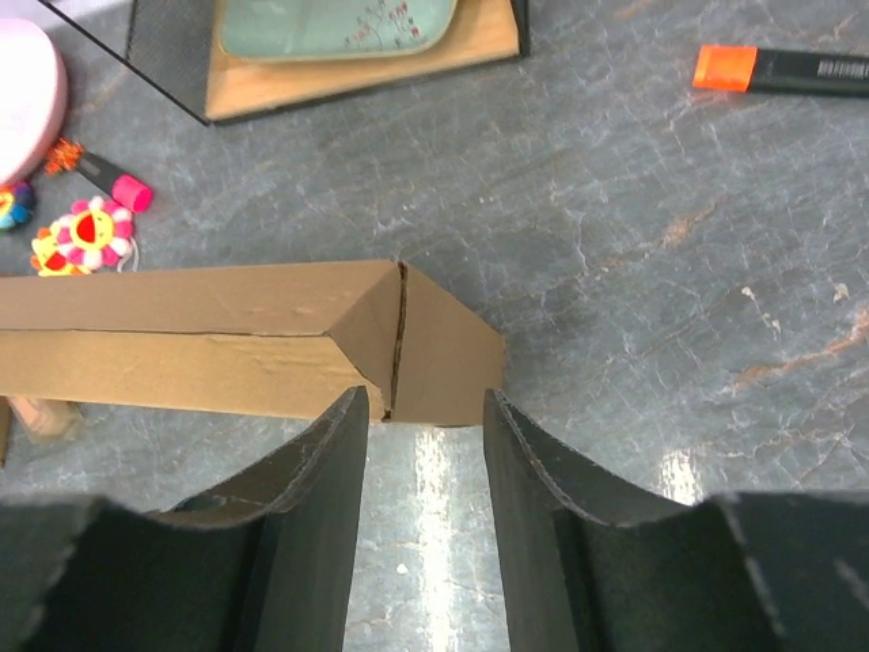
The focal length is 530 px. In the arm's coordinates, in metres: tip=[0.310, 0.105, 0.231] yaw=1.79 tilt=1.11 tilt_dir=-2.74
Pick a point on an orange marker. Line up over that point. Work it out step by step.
Orange marker: at (781, 65)
Spot straight below the gripper: (541, 422)
Gap right in the image ≈ 0.160 m
Gap up in the image ≈ 0.209 m
Image right, in the arm's axes = (cos(yaw), sin(yaw)) = (cos(1.79), sin(1.79)) = (-0.217, 0.976)
Image up, in the arm's axes = (-sin(yaw), cos(yaw)) = (-0.976, -0.217)
Move = gap right × image right + gap up × image up = 0.160 × (-0.217, 0.976) + 0.209 × (-0.976, -0.217) = (-0.239, 0.111) m
Target = tip + move = (0.310, 0.105) + (-0.239, 0.111) = (0.071, 0.216) m
Length of the move = √((-0.239)² + 0.111²) = 0.264 m
Lined up before the move (within 0.02 m)? 0.264 ≥ 0.02, so no
